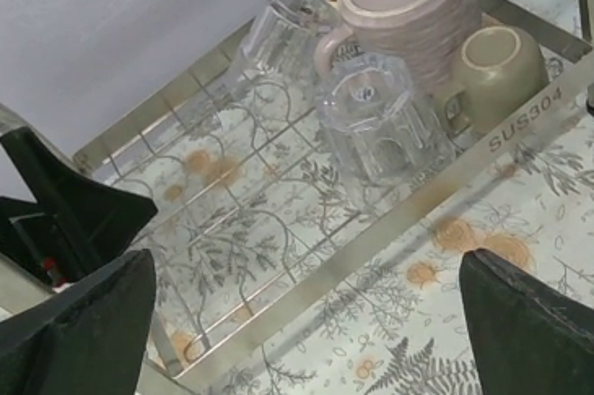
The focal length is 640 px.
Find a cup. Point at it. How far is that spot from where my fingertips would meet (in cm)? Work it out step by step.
Where the fingertips would meet: at (308, 264), depth ≈ 14.9 cm
Cup: at (498, 70), depth ≈ 42.0 cm
Ahead = object depth - fingertip depth = 42.0 - 14.9 = 27.1 cm
Right of the fingertips ≈ 12.4 cm
Down from the fingertips ≈ -9.4 cm
Straight-line distance = sqrt(ahead^2 + right^2 + down^2) = sqrt(27.1^2 + 12.4^2 + (-9.4)^2) = 31.2 cm
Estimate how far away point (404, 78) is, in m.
0.397
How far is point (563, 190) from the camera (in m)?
0.465
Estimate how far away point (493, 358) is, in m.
0.125
